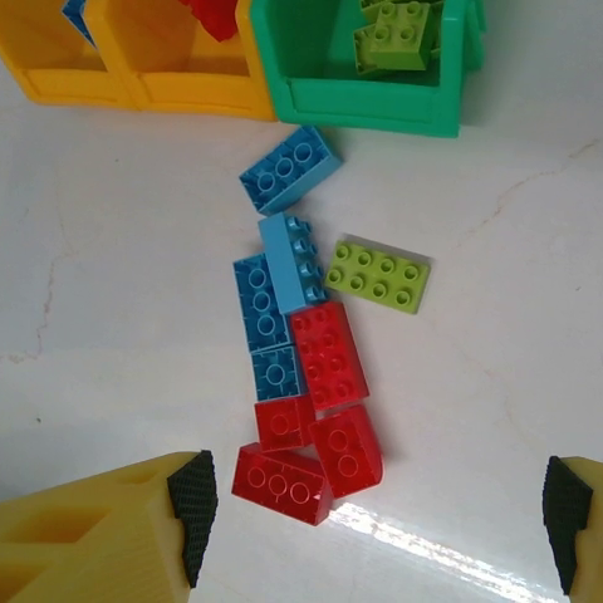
[request] Is the lime green brick @ (373, 275) wider than 20 mm in width? Write 1 for yes and 0 for no.
[reply] 1
[request] Imagine sliding the light blue rectangular plastic brick @ (290, 251) to where the lime green brick @ (373, 275) is: how far left/right, up/down and forward/back does it go, by the camera's axes? In mm, please. Roughly is fine.
[reply] 52 mm to the right; 15 mm down; 3 mm forward
[request] Please say whether the light blue rectangular plastic brick @ (290, 251) is narrow enough for gripper fingers that open to 70 mm. Write 1 for yes and 0 for no.
[reply] 1
